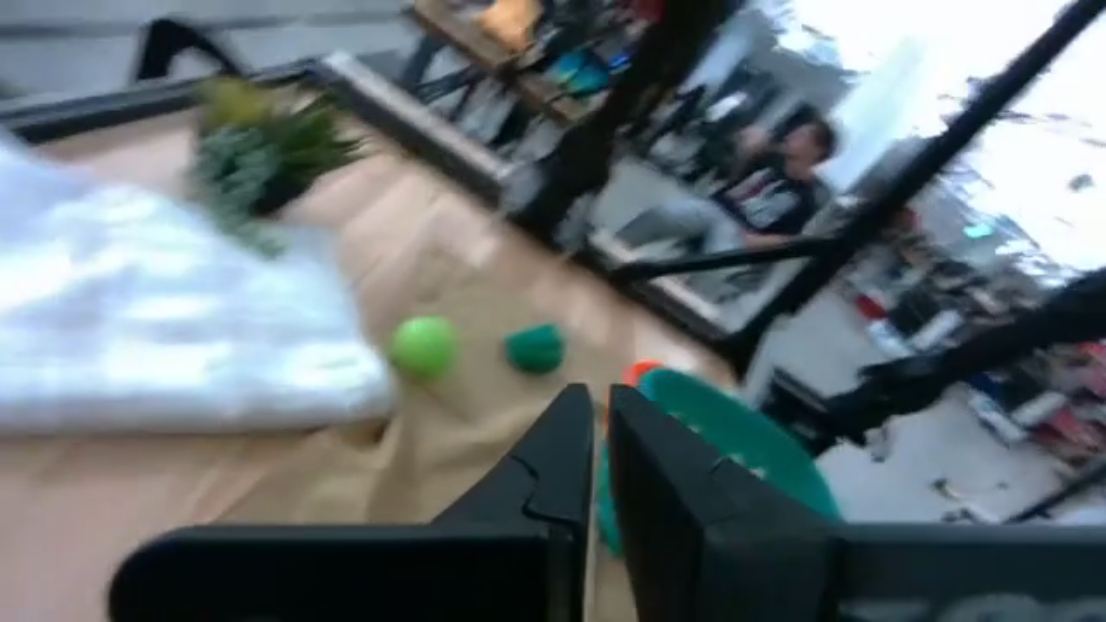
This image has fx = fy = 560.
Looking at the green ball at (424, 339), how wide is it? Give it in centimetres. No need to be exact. Around 5 cm
